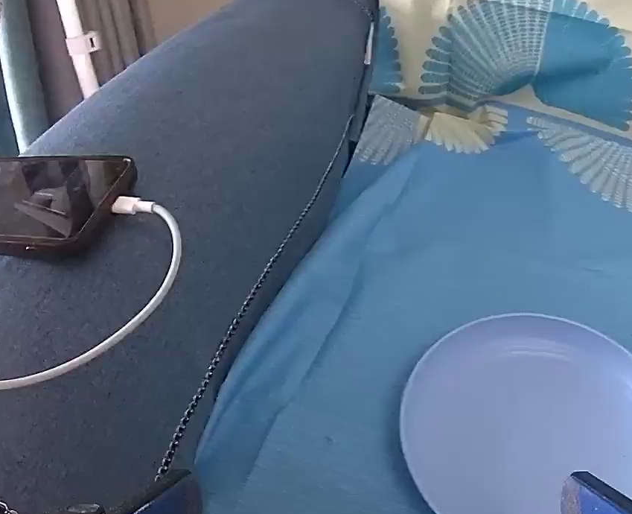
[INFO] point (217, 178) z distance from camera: 36 cm
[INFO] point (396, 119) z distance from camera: 61 cm
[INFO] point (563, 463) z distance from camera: 31 cm
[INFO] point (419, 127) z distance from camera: 60 cm
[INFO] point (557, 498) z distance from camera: 29 cm
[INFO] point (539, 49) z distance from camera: 56 cm
